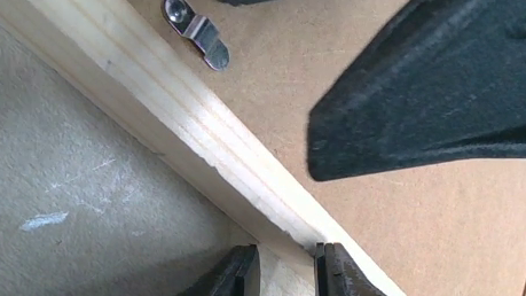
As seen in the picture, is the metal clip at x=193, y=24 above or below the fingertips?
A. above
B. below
A. above

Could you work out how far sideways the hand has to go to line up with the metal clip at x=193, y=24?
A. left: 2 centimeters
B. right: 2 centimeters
A. left: 2 centimeters

